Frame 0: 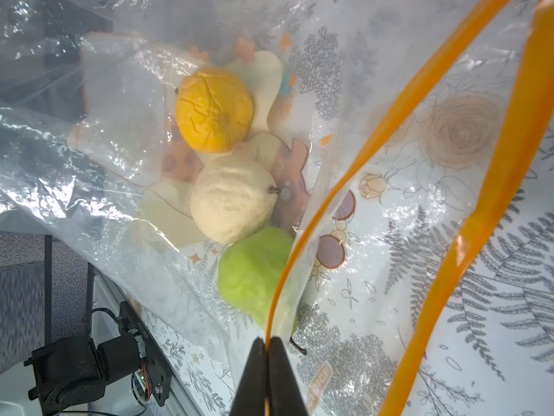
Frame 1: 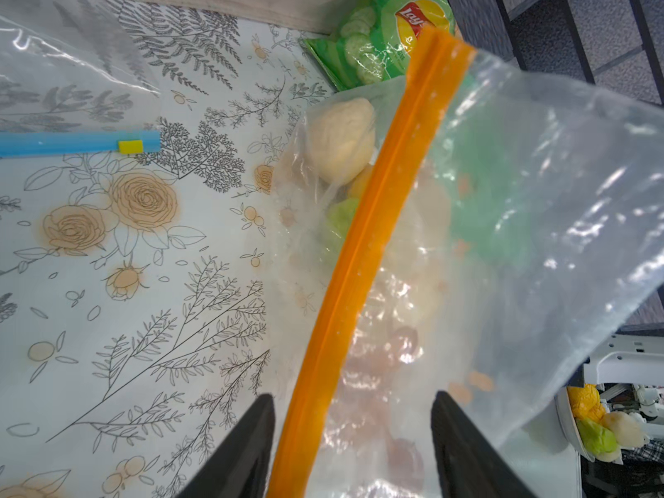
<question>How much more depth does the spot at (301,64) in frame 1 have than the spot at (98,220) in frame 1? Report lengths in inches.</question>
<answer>6.9 inches</answer>
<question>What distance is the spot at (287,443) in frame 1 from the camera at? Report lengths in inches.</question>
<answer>3.6 inches</answer>
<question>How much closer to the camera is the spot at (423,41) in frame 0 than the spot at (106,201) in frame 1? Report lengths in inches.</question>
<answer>1.1 inches</answer>
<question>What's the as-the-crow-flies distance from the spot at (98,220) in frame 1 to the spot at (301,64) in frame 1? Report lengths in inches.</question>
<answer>11.4 inches</answer>
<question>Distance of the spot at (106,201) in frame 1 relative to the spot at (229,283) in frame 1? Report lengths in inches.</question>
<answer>3.7 inches</answer>
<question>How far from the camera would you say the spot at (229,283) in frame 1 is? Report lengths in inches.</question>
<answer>9.1 inches</answer>
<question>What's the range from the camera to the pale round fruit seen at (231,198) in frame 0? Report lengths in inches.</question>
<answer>7.6 inches</answer>
